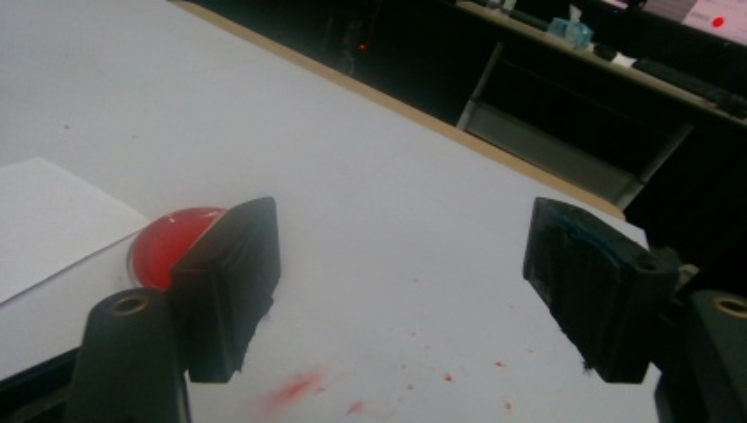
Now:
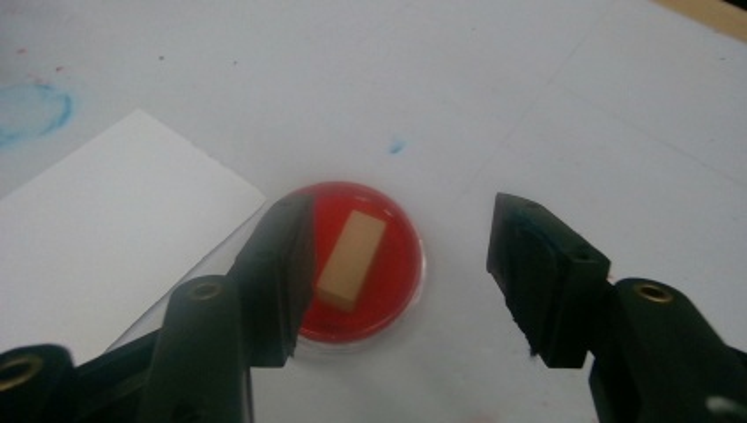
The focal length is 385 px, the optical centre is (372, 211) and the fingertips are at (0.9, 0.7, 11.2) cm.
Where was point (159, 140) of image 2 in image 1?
[55, 178]
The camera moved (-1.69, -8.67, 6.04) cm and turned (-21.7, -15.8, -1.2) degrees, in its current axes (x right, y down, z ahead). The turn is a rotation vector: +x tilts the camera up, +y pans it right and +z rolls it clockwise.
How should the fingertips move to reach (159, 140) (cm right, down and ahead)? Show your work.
Same point in image 1: (55, 178)
Lens distortion: small
Without the rotation = (55, 178) rotated by (21.7, 15.8, 1.2) degrees = (184, 32)
Disparity in y = 32 − 140 = -108 px
Pixels from centre = 32 − 211 = -179 px
Depth = (focal length × move down − pixels from centre × move ahead) / disparity = (385 × (-8.67) − (-179) × 6.04) / (-108) = (-3337.95 − (-1081.16)) / (-108) = -2256.79 / (-108) = 20.9 cm
Right of the camera = (x − centre x) × depth / focal length = (159 − 372) × 20.9 / 385 = -11.6 cm
Down from the camera = (y − centre y) × depth / focal length = (140 − 211) × 20.9 / 385 = -3.9 cm
From the fingertips = (right, down, depth) − fingertips = (-11.6, -3.9, 20.9) − (0.9, 0.7, 11.2) = (-12.5, -4.6, 9.7) cm
Would the fingertips close on that exact spot? no
